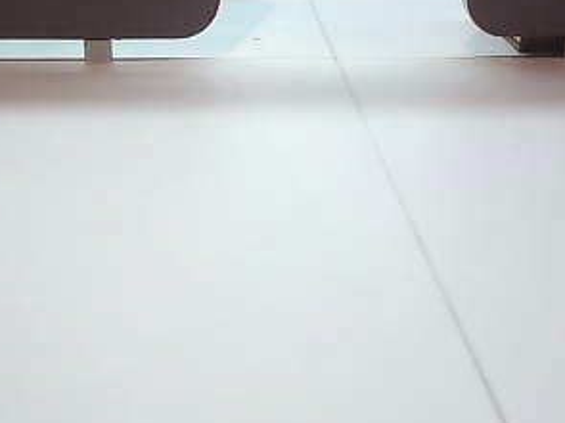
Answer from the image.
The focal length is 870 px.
Prompt: Between the surface at <384, 376> and the surface at <39, 85>, which is at greater depth?
Response: Farther: the surface at <39, 85>

Prompt: The surface at <138, 349> vs the surface at <288, 205>: is the first one nearer the camera?
Response: yep

Prompt: How far is the surface at <180, 184> from where the picture was taken?
Response: Roughly 52.3 cm from the viewpoint.

Prompt: Depth of the surface at <263, 253> from the viewer?
Response: Around 45.7 cm.

